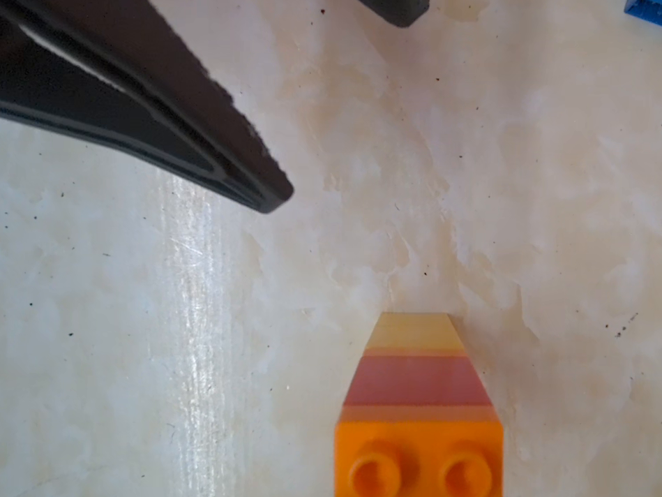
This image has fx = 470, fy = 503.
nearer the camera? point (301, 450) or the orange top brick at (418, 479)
the orange top brick at (418, 479)
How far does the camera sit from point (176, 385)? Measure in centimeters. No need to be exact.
24 cm
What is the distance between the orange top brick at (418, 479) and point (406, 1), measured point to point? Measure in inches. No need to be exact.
4 in
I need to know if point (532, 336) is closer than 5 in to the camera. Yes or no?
no
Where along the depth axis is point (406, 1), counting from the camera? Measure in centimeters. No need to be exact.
13 cm
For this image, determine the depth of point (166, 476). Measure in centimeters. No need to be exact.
24 cm
